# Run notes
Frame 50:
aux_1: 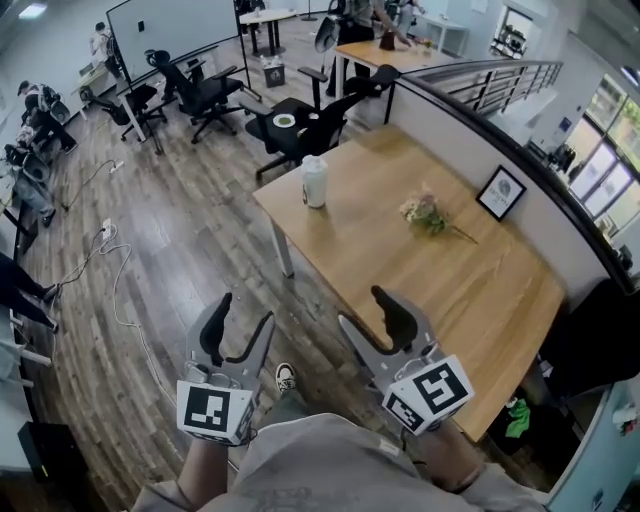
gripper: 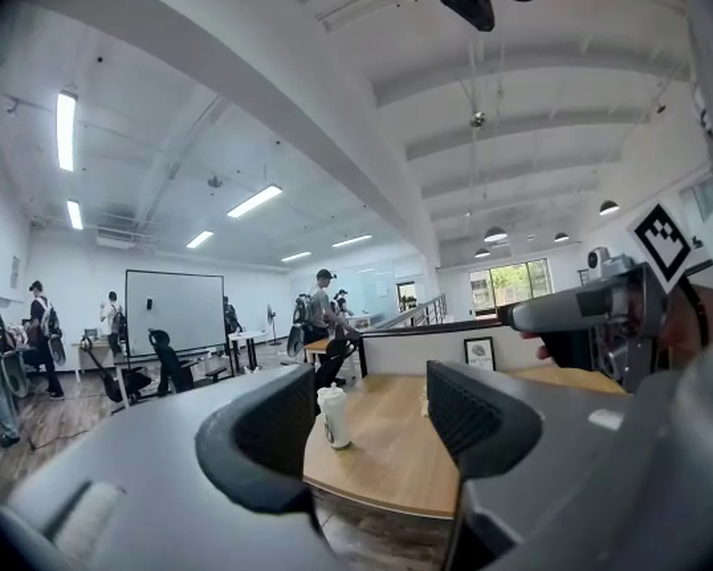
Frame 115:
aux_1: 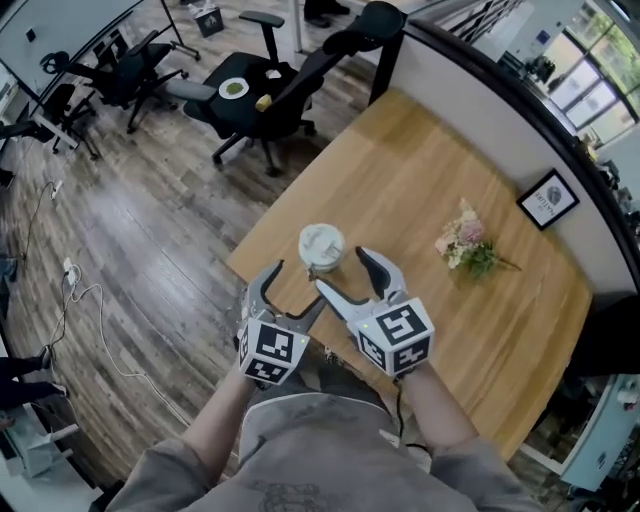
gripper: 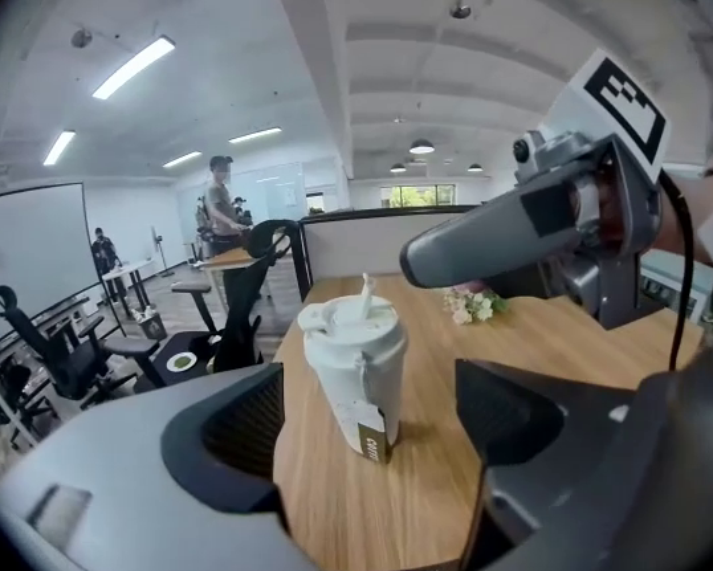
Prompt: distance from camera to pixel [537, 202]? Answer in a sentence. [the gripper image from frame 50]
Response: It's roughly 4.42 metres from the lens.

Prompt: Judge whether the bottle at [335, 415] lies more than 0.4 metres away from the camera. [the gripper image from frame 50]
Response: Yes

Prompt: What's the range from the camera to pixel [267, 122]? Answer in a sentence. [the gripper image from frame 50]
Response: Its depth is about 0.81 metres.

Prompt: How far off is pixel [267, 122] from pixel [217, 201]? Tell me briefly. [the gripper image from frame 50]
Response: Around 4.09 metres, point to point.

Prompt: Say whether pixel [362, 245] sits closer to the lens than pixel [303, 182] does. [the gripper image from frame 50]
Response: No

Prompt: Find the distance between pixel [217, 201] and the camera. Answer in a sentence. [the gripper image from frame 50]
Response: The depth is 3.77 metres.

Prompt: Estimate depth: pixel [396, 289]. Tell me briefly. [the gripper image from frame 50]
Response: Depth: 5.94 metres.

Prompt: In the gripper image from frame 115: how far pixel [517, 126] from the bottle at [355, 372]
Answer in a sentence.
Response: It's about 7.88 metres.

